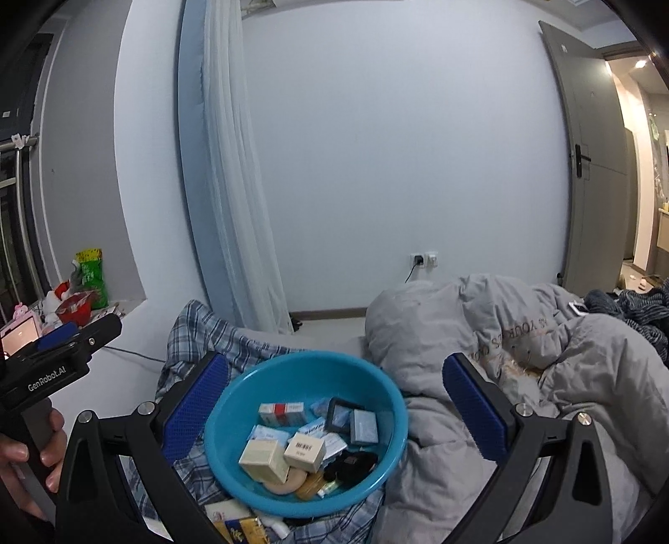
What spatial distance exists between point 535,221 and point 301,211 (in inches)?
60.27

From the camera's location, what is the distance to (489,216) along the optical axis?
132.2cm

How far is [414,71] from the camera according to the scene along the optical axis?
103.2 cm

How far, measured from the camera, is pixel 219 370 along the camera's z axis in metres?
0.10

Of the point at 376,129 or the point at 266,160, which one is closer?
the point at 376,129

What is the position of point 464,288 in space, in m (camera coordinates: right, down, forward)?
(0.319, 0.021, 0.568)

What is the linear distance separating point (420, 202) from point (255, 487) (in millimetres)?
1434

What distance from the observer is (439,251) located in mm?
1444

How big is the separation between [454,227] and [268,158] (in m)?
1.15

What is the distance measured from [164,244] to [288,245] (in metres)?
0.83

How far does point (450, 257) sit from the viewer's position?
145.3cm

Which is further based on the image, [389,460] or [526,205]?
[526,205]

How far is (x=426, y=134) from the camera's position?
1.19m

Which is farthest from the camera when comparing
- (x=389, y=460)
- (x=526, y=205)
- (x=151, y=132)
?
(x=526, y=205)

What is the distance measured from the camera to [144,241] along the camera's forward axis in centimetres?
65.3

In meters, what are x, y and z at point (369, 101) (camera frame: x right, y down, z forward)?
(0.195, -0.961, 1.143)

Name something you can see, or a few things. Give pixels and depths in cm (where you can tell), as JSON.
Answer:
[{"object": "open door", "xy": [595, 166]}, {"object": "grey duvet", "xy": [522, 376], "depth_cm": 36.3}, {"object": "phone", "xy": [579, 308]}]

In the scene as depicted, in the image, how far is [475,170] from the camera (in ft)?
4.02
